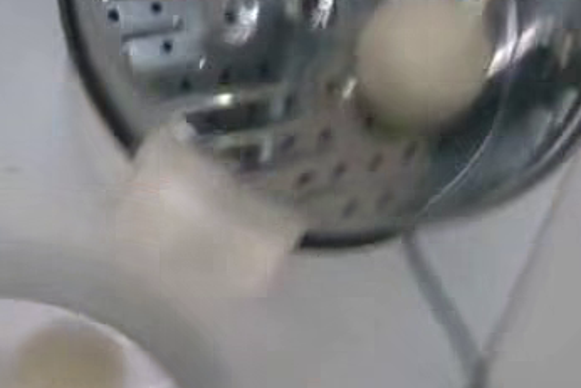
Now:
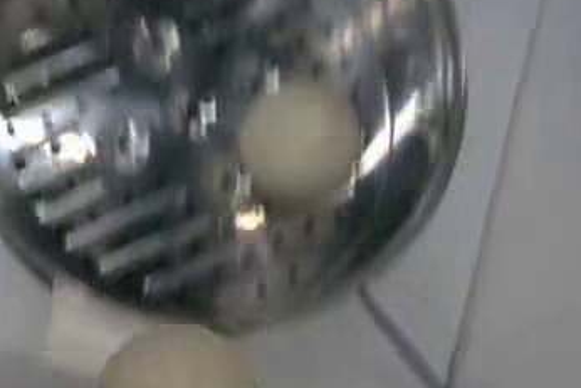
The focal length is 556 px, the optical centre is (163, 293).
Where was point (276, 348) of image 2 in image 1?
[314, 297]
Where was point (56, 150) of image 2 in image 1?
[156, 8]
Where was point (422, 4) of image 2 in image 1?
out of view
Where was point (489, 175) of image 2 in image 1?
hidden
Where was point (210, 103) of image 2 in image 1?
out of view
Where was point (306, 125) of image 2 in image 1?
[448, 27]
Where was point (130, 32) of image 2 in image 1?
out of view
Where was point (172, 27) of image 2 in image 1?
out of view
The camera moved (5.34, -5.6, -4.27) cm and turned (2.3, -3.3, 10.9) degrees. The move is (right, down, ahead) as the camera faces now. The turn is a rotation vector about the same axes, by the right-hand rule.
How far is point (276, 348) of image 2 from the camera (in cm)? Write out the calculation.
Same point in image 1: (314, 297)
Lens distortion: small
Corrected for the turn = (314, 297) rotated by (-2.3, 3.3, -10.9) degrees = (349, 287)
Disparity in x = 349 - 276 = 73 px
Pixels from centre = 349 - 163 = 186 px
Depth = (focal length * move right - pixels from centre * move ahead) / disparity = (556 * 5.34 - 186 * (-4.27)) / 73 = (2969.04 - (-794.22)) / 73 = 3763.26 / 73 = 51.6 cm
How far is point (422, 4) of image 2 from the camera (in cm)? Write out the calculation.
Same point in image 1: out of view, so can't triangulate
Depth ≈ 32.8 cm
